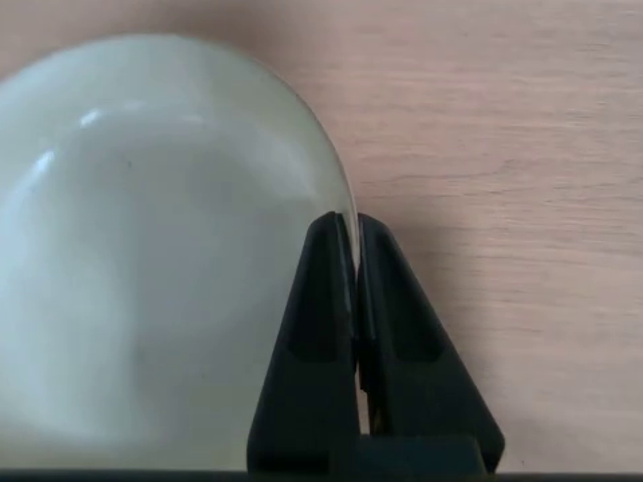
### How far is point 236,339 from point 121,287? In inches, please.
About 1.8 in.

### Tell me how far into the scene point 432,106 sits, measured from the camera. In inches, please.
About 6.4 in.

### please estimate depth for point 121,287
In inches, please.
About 5.8 in.

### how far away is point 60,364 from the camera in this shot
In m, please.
About 0.145 m.

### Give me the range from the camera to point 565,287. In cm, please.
About 13.7 cm.

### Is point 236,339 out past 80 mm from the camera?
Yes.

